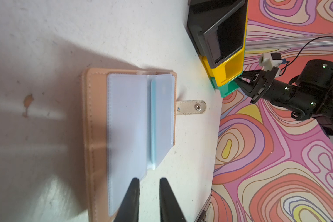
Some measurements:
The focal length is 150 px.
remaining TCP advance to the tan card holder seen at (95, 133) (centimetres)? Leave out the unit.
=> 1.1
Do I correct left or right to get aligned with the tan card holder seen at (95, 133)?
=> left
Looking at the wrist feed, should the fingers be moved up or down to point at the tan card holder seen at (95, 133)?
=> up
